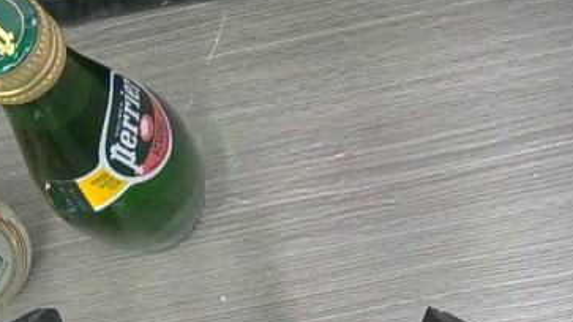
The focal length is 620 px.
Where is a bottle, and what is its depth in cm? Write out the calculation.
Position in the image: (114, 160)
Edges: (31, 174), (111, 70)
Apparent size = √((111 - 31)² + (174 - 70)²) = 131 px
Actual size ≈ 4.7 cm
Depth = focal length × actual size / apparent size = 620 × 4.7 / 131 = 22.2 cm
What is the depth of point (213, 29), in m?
0.351
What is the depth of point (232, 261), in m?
0.332
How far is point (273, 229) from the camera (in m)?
0.332
